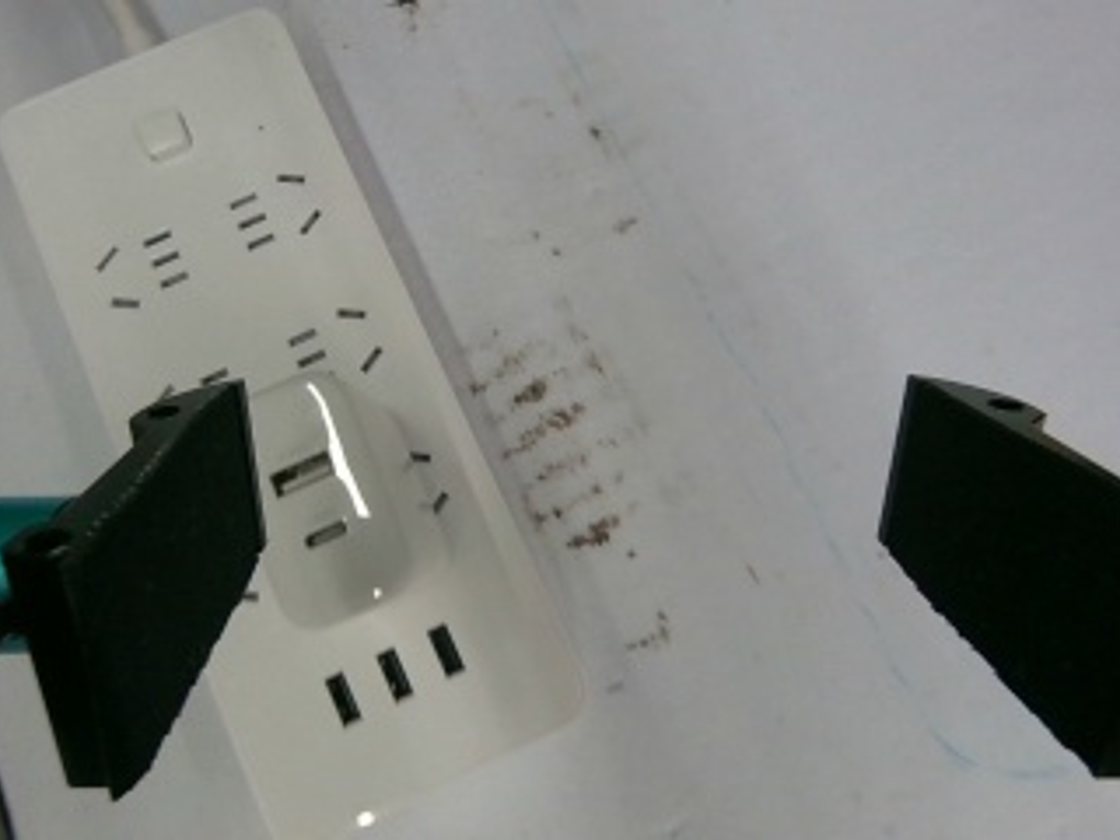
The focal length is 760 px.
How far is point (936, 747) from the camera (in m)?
0.211
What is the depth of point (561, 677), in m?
0.187
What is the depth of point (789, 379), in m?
0.228
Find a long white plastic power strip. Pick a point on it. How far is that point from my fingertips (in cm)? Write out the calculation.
Where the fingertips would meet: at (555, 477), depth ~ 11.2 cm
Long white plastic power strip: at (397, 670), depth ~ 18.8 cm
Forward = object depth - fingertip depth = 18.8 - 11.2 = 7.6 cm
Right of the fingertips ~ -3.3 cm
Down from the fingertips ~ 5.3 cm
Distance = sqrt(forward**2 + right**2 + down**2) = sqrt(7.6**2 + (-3.3)**2 + 5.3**2) = 9.8 cm
